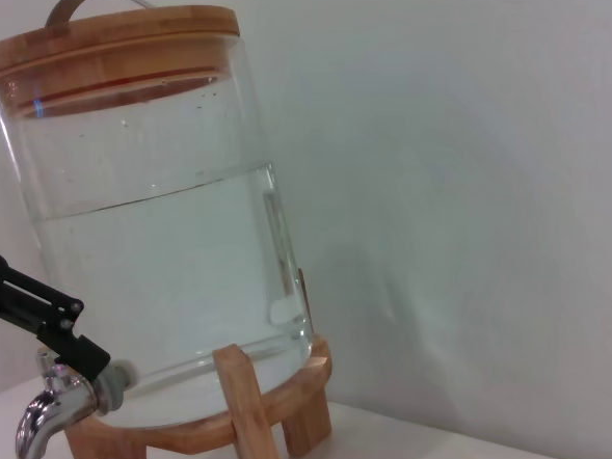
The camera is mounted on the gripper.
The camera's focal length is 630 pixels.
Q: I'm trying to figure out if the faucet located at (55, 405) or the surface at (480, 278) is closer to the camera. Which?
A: the faucet located at (55, 405)
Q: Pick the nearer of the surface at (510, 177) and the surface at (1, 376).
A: the surface at (510, 177)
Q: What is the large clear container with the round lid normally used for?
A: It is used for holding and serving drinks such as water.
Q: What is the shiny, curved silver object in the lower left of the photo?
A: It is a metal tap for pouring out liquid.
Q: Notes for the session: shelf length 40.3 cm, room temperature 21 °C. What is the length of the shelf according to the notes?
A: 40.3 cm
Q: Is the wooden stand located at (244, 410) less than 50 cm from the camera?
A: yep
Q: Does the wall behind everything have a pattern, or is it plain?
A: It is plain
